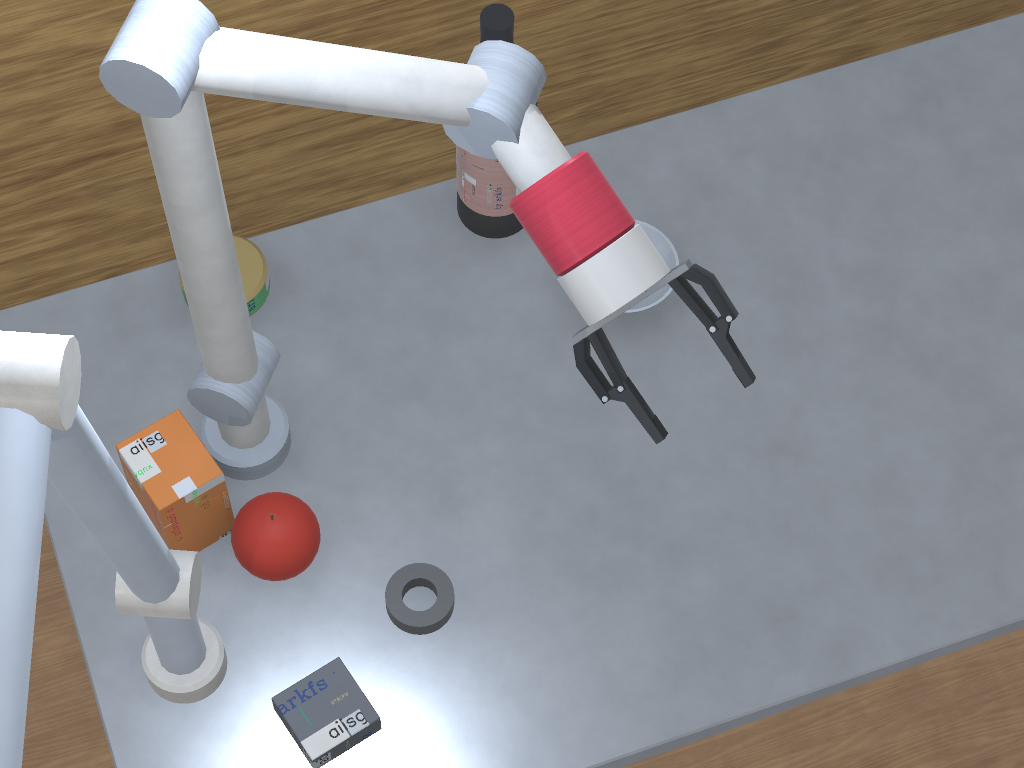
Question: Which one's further back, the point at column 537, row 1 or the point at column 509, row 37?
Answer: the point at column 537, row 1

Question: Camera distance of the box at column 326, row 713?
Answer: 6.0 feet

Question: What's the depth to the point at column 744, row 309?
Answer: 6.8 feet

Question: does the point at column 299, row 636 exceed 4 feet in distance from the camera
Answer: yep

Question: Which of the point at column 262, row 293 or the point at column 146, row 587 is the shorter distance from the camera?
Answer: the point at column 146, row 587

Question: Can you estimate how far the box at column 326, row 713 is from the point at column 537, row 1?
Answer: 2.8 feet

Question: Depth to the point at column 345, row 721, please.
Answer: 6.0 feet

Question: Q: distance between the point at column 744, row 309 and the point at column 146, row 587?
Answer: 2.3 feet

